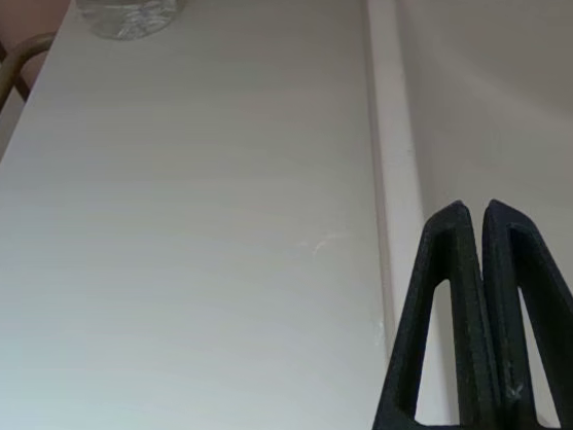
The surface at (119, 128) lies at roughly 44.1 cm from the camera.
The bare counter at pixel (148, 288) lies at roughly 35.0 cm from the camera.
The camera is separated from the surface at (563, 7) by 40.0 cm.
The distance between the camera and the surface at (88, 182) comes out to 41.0 cm.
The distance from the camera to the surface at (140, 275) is 35.7 cm.
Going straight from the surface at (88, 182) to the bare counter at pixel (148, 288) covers 9.2 cm.
